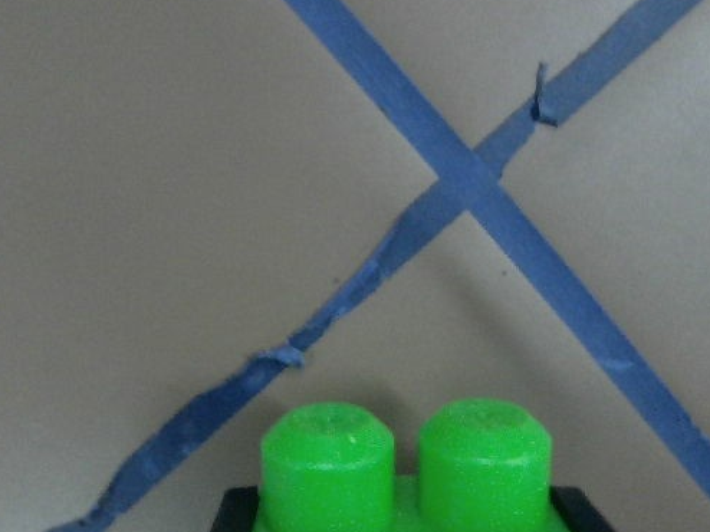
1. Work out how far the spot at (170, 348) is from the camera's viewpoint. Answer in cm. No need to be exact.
About 16 centimetres
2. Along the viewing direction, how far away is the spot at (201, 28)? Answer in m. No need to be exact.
About 0.15 metres
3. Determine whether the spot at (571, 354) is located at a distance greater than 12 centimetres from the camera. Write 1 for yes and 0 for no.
1
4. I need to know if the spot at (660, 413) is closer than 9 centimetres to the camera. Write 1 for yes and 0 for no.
0
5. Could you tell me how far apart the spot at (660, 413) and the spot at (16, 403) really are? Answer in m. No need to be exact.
About 0.16 metres
